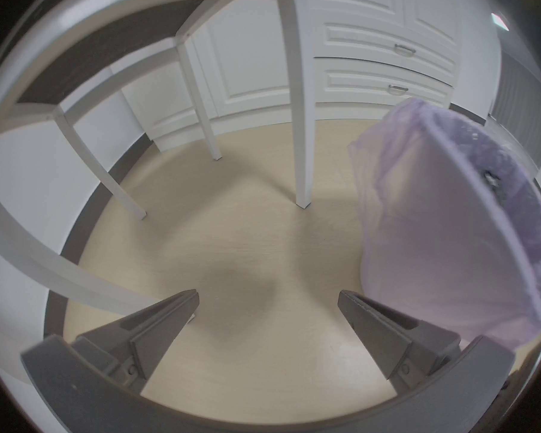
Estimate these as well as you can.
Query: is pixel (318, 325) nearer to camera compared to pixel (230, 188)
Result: Yes.
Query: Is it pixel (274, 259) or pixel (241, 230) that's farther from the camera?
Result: Pixel (241, 230).
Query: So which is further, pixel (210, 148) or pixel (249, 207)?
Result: Pixel (210, 148).
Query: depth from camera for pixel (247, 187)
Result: 404 millimeters.
